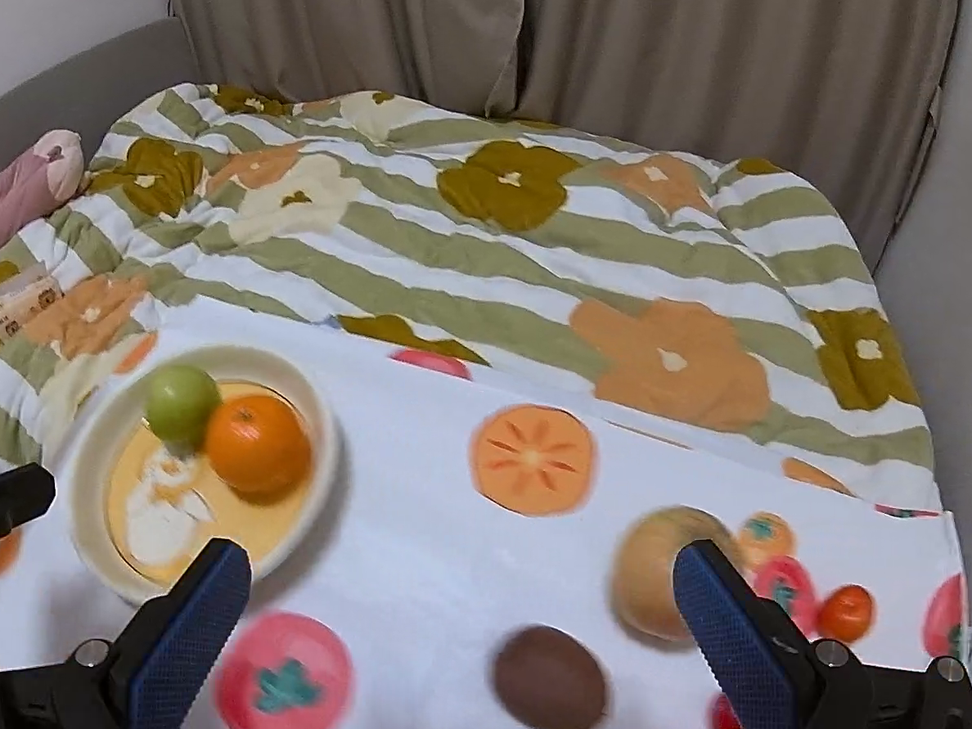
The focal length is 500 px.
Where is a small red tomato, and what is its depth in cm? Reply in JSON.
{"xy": [846, 614], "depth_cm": 21.4}
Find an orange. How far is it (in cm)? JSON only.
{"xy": [532, 456], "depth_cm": 32.2}
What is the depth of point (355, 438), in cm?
33.0
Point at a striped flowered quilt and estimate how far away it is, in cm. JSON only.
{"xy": [704, 304], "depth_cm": 66.0}
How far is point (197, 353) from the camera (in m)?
0.339
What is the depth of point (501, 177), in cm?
86.4
